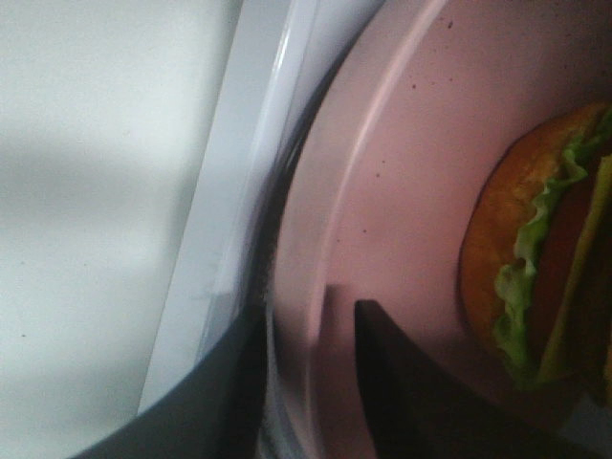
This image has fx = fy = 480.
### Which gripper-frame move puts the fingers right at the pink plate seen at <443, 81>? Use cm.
4.5 cm to the right; 5.6 cm up; 5.9 cm forward

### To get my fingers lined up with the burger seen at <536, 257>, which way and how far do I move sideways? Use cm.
8.0 cm to the right

